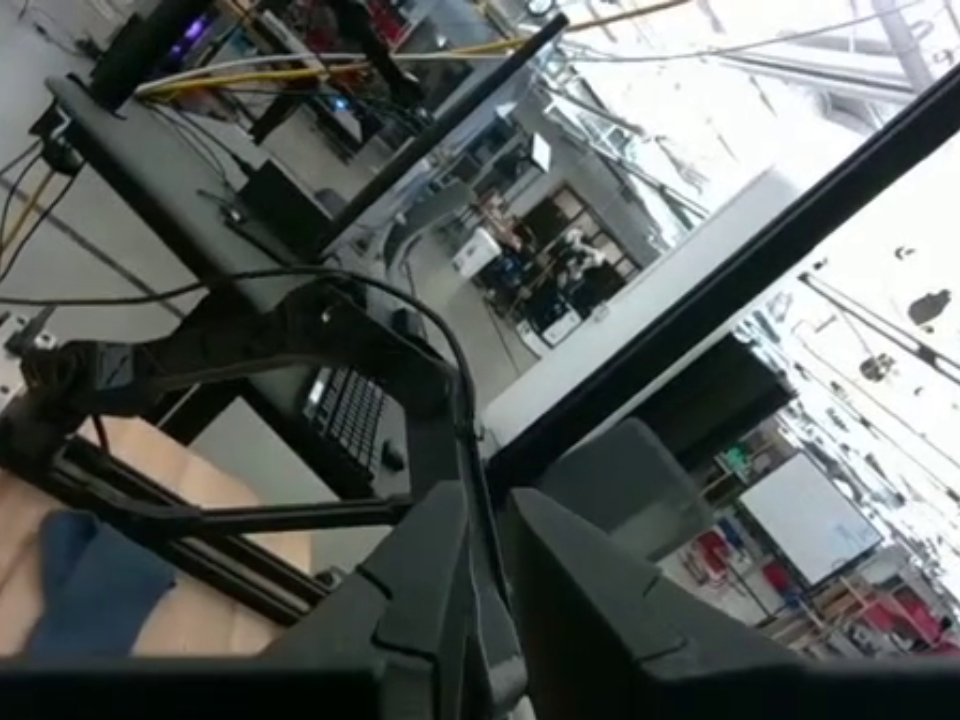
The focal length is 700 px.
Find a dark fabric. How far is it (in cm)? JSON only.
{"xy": [103, 577], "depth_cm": 59.9}
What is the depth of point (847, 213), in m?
0.577
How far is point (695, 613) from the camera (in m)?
0.066
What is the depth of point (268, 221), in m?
1.128
